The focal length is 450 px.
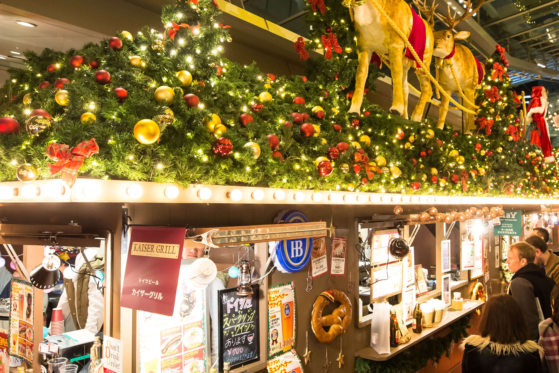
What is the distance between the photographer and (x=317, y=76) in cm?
390

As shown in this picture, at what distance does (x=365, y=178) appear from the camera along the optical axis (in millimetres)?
3480

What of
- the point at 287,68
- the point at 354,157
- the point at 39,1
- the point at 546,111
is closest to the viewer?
the point at 354,157

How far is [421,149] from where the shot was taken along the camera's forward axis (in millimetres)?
4531

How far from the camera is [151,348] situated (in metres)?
2.67

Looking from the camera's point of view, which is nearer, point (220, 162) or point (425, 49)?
point (220, 162)

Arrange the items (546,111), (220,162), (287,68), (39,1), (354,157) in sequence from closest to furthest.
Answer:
1. (220,162)
2. (354,157)
3. (39,1)
4. (287,68)
5. (546,111)

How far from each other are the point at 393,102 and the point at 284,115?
1802 mm

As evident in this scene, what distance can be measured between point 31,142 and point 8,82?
2.60ft

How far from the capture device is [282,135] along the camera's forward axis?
2775mm

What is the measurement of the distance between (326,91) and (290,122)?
76 centimetres

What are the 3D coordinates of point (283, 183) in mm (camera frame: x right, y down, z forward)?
(37, -21, 2803)

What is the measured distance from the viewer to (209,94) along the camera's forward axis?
2443mm

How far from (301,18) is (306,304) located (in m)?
6.89

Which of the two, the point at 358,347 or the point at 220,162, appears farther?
the point at 358,347

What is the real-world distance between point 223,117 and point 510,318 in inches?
84.1

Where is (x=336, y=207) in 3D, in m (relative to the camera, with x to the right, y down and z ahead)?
(0.52, 0.18, 3.99)

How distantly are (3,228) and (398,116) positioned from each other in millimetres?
3433

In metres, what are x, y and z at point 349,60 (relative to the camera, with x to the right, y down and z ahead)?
(0.64, -1.13, 4.01)

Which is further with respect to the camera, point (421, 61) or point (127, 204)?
point (421, 61)

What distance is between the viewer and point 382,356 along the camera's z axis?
164 inches

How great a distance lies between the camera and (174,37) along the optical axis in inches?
96.4

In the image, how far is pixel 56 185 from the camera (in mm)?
1988
